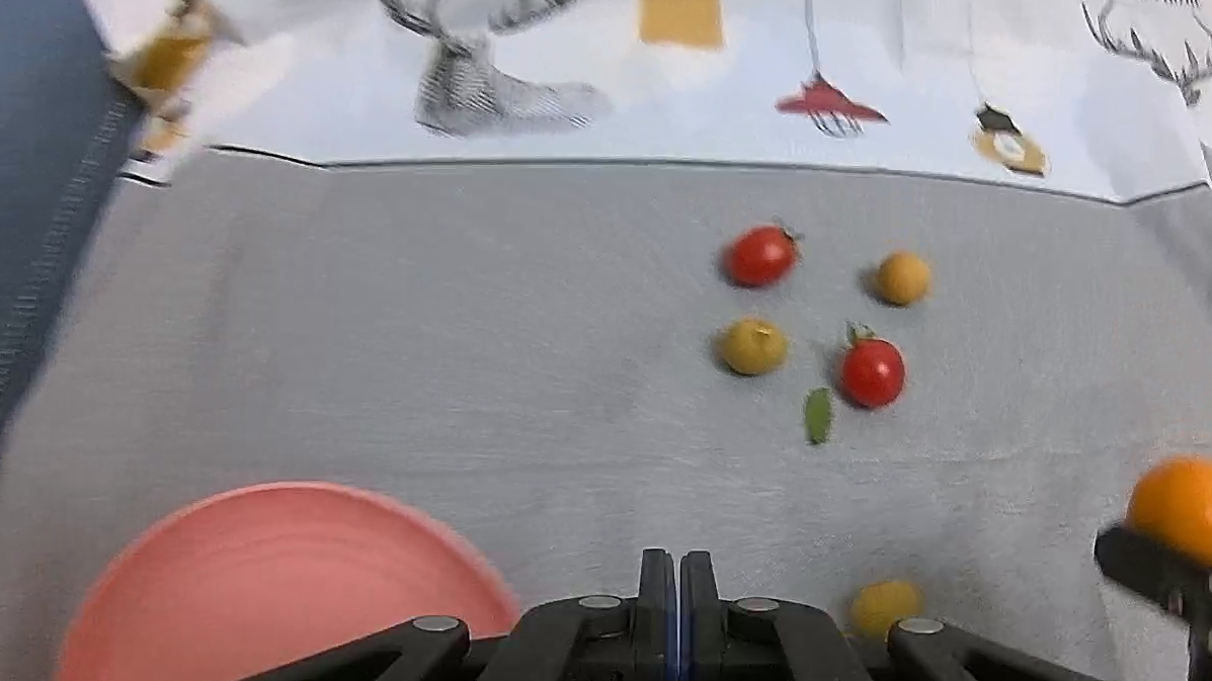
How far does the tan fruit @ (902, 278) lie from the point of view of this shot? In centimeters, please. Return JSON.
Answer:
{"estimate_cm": 38.2}
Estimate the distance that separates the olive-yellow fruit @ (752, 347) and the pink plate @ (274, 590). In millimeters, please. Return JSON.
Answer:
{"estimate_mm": 232}
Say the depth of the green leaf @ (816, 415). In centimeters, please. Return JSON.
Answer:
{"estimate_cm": 34.6}
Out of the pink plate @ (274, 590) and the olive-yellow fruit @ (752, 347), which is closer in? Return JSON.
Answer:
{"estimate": "pink plate"}
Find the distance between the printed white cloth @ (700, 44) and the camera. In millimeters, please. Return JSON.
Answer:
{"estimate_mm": 503}
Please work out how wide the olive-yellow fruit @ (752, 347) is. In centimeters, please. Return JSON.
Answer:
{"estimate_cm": 2.9}
